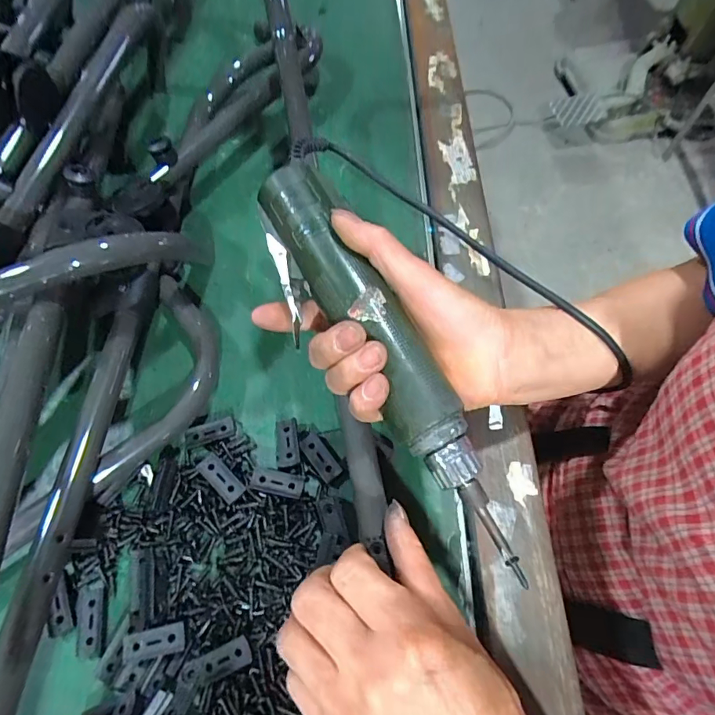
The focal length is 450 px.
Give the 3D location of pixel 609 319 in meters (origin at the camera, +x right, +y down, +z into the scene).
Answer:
(0.164, -0.025, 0.293)

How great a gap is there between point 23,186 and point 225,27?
38.3cm

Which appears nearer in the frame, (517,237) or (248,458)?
(248,458)

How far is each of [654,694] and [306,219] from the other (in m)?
0.392

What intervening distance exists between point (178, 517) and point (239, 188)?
29.5 cm

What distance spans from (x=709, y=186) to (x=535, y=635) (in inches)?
80.70

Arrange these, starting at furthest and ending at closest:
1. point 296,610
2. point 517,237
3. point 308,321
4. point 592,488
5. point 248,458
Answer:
1. point 517,237
2. point 592,488
3. point 248,458
4. point 308,321
5. point 296,610

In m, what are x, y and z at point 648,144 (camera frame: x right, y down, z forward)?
(1.142, -0.834, 1.763)

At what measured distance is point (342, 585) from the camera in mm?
209

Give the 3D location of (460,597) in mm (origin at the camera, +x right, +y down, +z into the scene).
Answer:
(63, 146, 273)

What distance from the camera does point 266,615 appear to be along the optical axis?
265mm

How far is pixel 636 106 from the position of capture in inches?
66.87

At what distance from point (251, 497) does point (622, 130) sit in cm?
203.1

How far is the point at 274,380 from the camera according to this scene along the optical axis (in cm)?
34.4

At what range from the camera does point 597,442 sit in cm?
39.0

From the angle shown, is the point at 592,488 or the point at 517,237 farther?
the point at 517,237

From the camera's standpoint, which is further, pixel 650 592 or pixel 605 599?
pixel 605 599

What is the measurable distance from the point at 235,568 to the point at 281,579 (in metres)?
0.032

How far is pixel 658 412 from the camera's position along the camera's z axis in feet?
0.919

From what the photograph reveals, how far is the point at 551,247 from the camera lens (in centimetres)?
150.1

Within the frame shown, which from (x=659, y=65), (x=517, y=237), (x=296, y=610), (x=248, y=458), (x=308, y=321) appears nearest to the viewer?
(x=296, y=610)

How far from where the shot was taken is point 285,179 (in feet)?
0.868

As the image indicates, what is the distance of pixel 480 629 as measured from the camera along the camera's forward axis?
27.2cm
